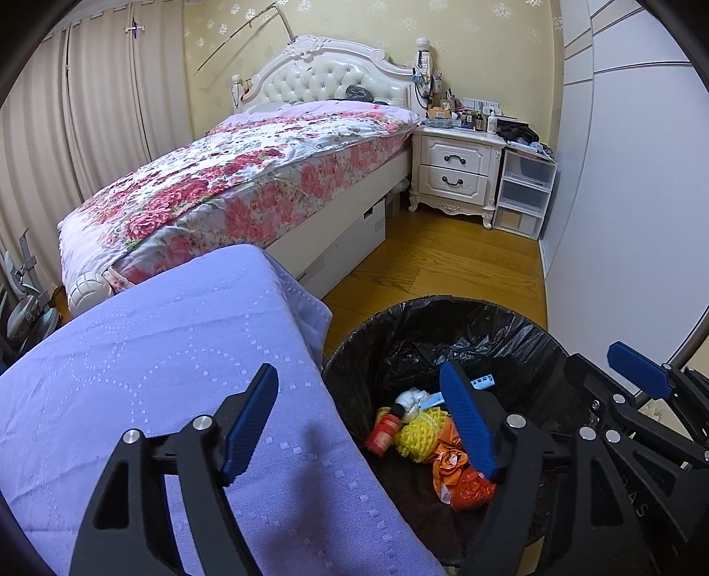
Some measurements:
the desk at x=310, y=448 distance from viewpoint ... 12.2 cm.
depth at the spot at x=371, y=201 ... 119.6 cm.
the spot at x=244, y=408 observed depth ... 8.0 cm.
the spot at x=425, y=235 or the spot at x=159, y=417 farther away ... The spot at x=425, y=235.
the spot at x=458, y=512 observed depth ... 19.5 cm.
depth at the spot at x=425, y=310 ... 29.7 cm.
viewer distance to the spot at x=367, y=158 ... 101.2 cm.
